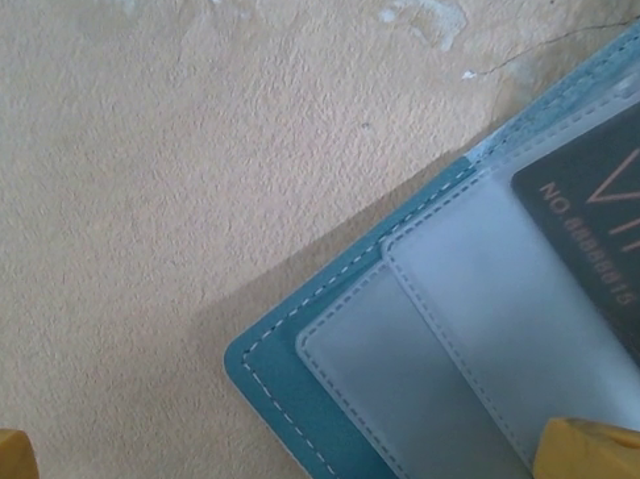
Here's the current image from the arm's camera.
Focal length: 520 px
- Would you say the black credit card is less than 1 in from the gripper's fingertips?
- no
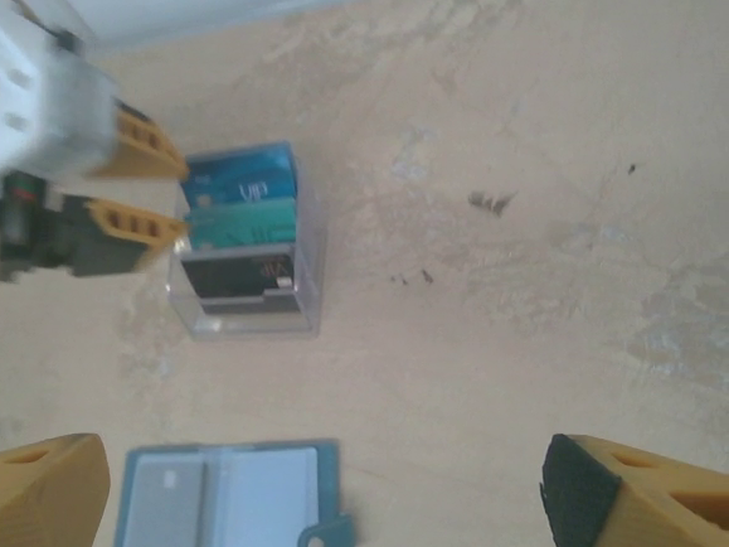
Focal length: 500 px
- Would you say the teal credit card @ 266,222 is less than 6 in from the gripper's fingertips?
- no
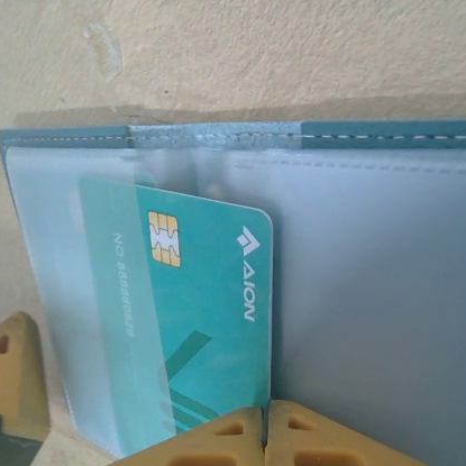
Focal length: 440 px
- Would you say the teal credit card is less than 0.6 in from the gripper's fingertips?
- no
